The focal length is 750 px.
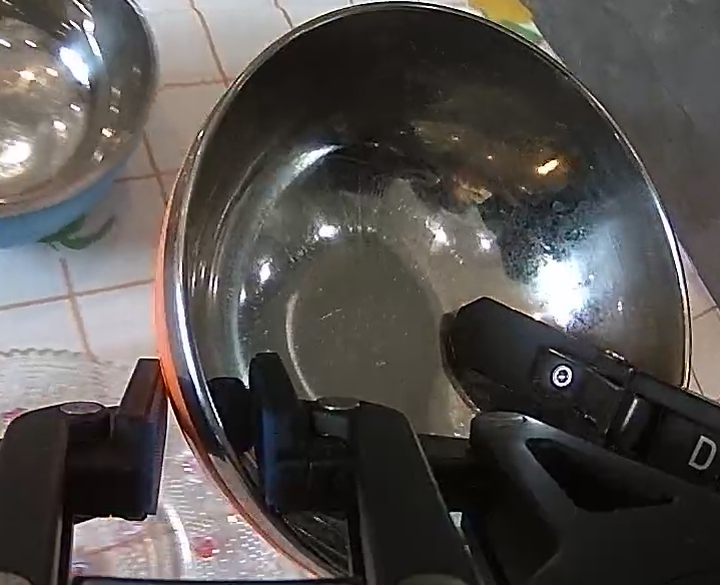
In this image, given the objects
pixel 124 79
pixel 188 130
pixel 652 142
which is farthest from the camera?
pixel 652 142

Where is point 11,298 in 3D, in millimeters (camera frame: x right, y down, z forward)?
(-129, 4, 259)

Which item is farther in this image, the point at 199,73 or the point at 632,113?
the point at 632,113

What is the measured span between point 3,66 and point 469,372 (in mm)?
201

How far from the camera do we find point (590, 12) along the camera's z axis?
4.341ft

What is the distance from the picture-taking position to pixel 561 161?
0.188 metres

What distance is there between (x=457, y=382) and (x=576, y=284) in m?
0.041

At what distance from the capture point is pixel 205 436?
12.6cm

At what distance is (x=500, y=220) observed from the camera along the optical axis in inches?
7.74

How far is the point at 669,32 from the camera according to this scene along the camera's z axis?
4.680 feet

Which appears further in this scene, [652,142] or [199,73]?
[652,142]

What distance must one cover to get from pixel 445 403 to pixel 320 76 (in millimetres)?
85

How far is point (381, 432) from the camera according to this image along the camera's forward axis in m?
0.100

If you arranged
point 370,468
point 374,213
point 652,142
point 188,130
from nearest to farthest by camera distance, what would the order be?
1. point 370,468
2. point 374,213
3. point 188,130
4. point 652,142

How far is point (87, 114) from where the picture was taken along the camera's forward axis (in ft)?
0.841

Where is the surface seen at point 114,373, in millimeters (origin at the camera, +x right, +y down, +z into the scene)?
(-85, 30, 254)

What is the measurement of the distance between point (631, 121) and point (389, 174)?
1132 mm

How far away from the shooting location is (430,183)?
7.58 inches

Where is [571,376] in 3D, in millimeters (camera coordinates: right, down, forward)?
(49, 20, 166)

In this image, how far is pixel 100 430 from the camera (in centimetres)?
10.1

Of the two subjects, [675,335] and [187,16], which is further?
[187,16]

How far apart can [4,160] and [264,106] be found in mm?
136

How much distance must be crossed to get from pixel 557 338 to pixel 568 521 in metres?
0.098
